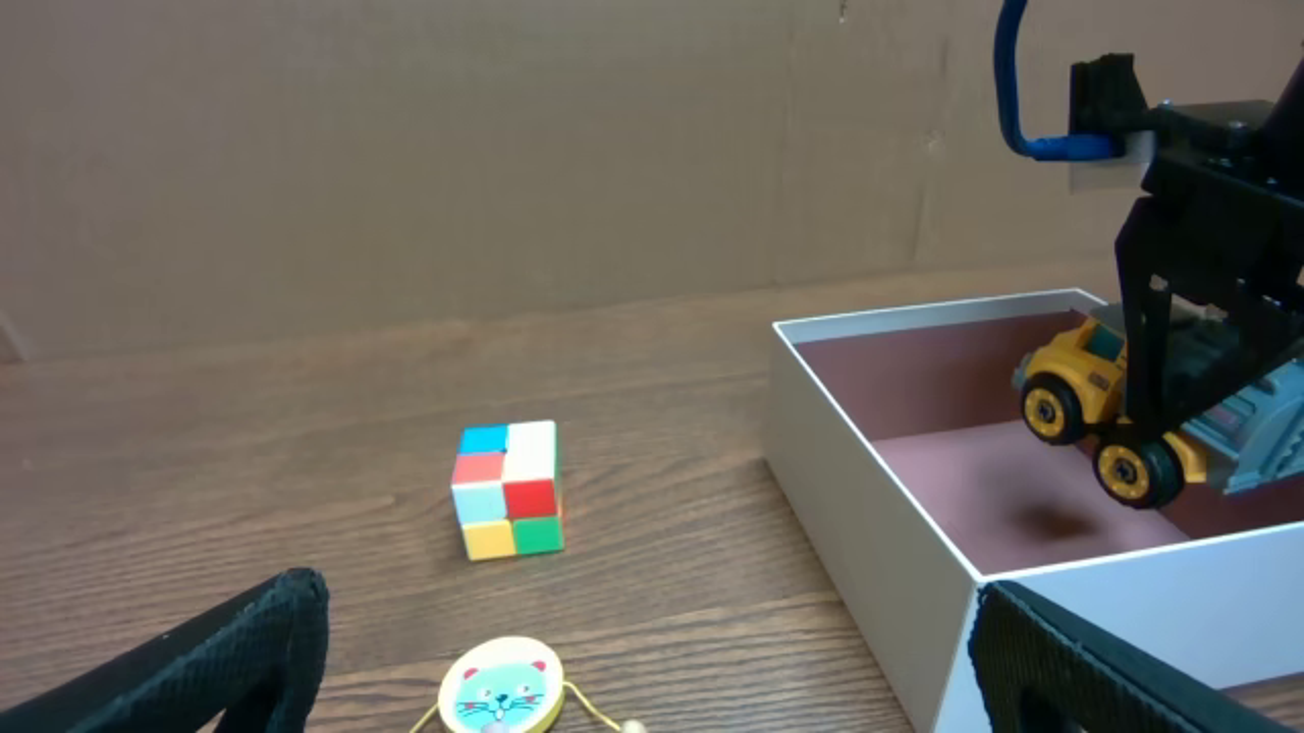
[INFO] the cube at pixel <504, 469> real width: 5.0 cm
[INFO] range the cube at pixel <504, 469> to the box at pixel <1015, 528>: 26.6 cm
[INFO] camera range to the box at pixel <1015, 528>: 34.5 cm
